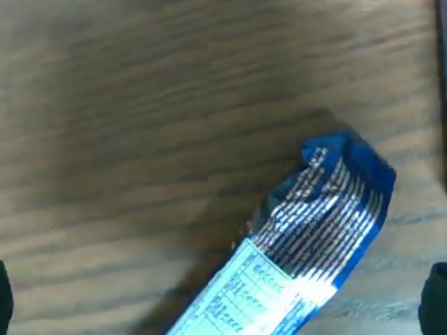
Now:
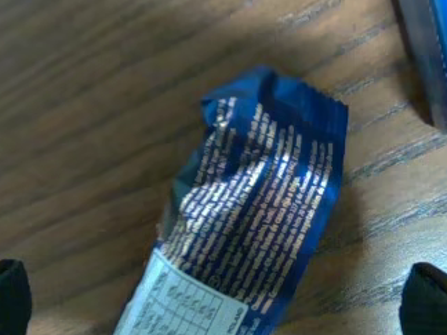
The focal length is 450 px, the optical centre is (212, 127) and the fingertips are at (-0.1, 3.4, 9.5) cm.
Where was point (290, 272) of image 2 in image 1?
[338, 275]
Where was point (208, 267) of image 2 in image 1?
[286, 257]
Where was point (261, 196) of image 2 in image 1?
[331, 218]
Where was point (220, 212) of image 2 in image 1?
[301, 222]
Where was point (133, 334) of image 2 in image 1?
[221, 292]
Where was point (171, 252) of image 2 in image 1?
[260, 242]
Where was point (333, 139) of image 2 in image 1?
[383, 192]
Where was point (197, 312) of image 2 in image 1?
[271, 286]
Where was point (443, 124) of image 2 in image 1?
out of view
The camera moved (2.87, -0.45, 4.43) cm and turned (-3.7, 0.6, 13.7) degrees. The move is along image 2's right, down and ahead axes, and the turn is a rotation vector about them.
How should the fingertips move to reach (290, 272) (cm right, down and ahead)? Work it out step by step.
In image 1: (338, 275)
Lens distortion: small
With the camera's turn undone = (338, 275) rotated by (3.7, -0.6, -13.7) degrees = (358, 211)
Shift in x = 358 - 290 = 68 px
Pixels from centre = 358 - 212 = 146 px
Depth = (focal length * move right - pixels from centre * move ahead) / shift = (450 * 2.87 - 146 * 4.43) / 68 = (1291.5 - 646.78) / 68 = 644.72 / 68 = 9.5 cm
Right of the camera = (x - centre x) * depth / focal length = (290 - 212) * 9.5 / 450 = 1.6 cm
Down from the camera = (y - centre y) * depth / focal length = (272 - 127) * 9.5 / 450 = 3.1 cm
Offset = (right, down, depth) - fingertips = (1.6, 3.1, 9.5) - (-0.1, 3.4, 9.5) = (1.7, -0.3, 0.0) cm
Would closing now pinch that exact spot? yes
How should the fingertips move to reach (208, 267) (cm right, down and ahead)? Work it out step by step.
In image 1: (286, 257)
Lens distortion: small
With the camera's turn undone = (286, 257) rotated by (3.7, -0.6, -13.7) degrees = (305, 206)
Shift in x = 305 - 208 = 97 px
Pixels from centre = 305 - 212 = 93 px
Depth = (focal length * move right - pixels from centre * move ahead) / shift = (450 * 2.87 - 93 * 4.43) / 97 = (1291.5 - 411.99) / 97 = 879.51 / 97 = 9.1 cm
Right of the camera = (x - centre x) * depth / focal length = (208 - 212) * 9.1 / 450 = -0.1 cm
Down from the camera = (y - centre y) * depth / focal length = (267 - 127) * 9.1 / 450 = 2.8 cm
Offset = (right, down, depth) - fingertips = (-0.1, 2.8, 9.1) - (-0.1, 3.4, 9.5) = (0.0, -0.6, -0.4) cm
Would closing now pinch that exact spot? yes
